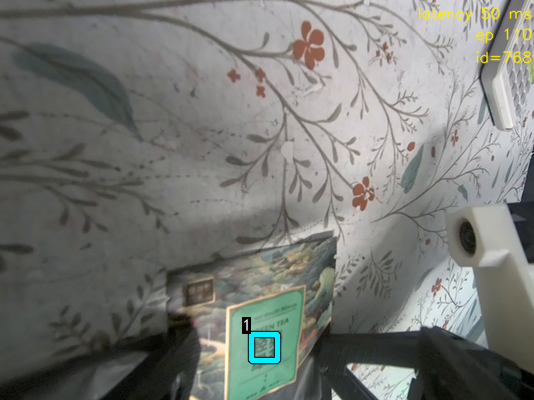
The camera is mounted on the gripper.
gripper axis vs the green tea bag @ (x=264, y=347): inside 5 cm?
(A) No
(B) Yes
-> (B) Yes
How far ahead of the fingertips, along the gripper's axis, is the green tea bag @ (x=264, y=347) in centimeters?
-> 1.5 cm
